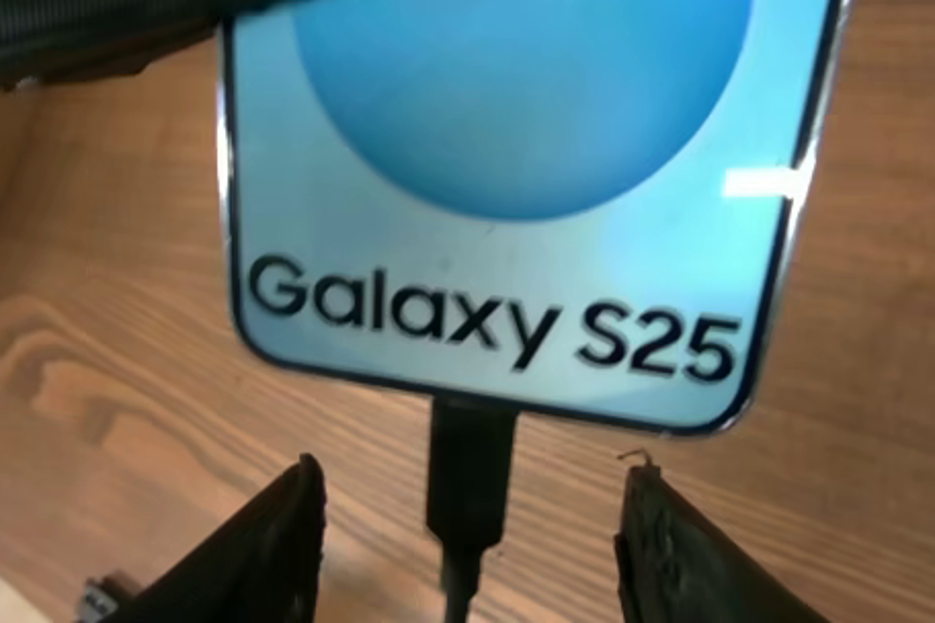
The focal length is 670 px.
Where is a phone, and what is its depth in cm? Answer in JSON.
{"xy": [523, 117], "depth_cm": 7.8}
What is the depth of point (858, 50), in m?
0.374
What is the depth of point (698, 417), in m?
0.082
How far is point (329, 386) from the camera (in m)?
0.481
